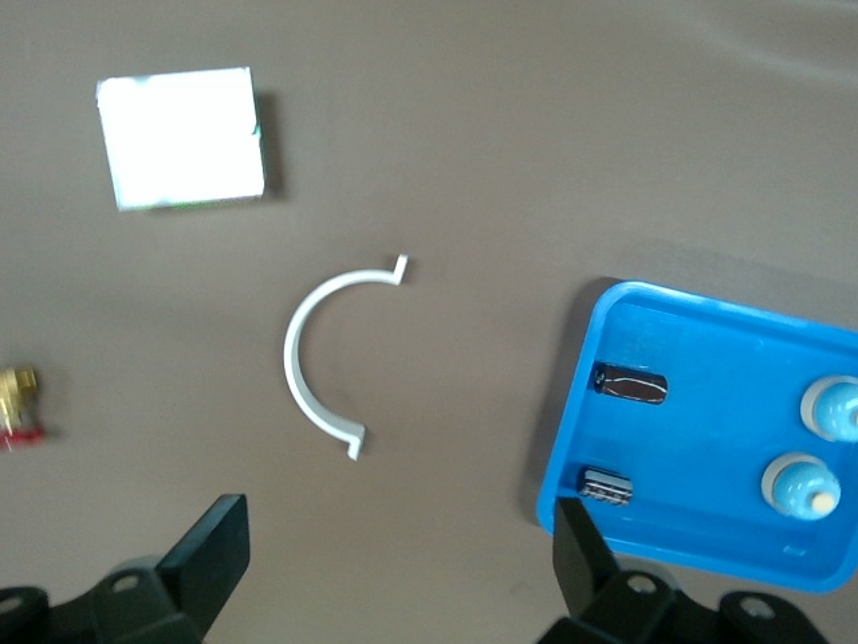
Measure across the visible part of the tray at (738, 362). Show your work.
Real span: about 26.2 cm
Edges: (690, 565), (748, 307)
Span in pixels = sqrt((748 - 690)^2 + (565 - 307)^2) = 264 px
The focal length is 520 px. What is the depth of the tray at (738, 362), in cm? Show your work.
Distance = focal length * real span / span in pixels = 520 * 26.2 / 264 = 51.6 cm
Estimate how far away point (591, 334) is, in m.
0.475
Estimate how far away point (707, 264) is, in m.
0.496
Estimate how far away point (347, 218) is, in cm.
48.7
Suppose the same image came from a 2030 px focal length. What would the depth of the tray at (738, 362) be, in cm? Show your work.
Distance = focal length * real span / span in pixels = 2030 * 26.2 / 264 = 201.5 cm
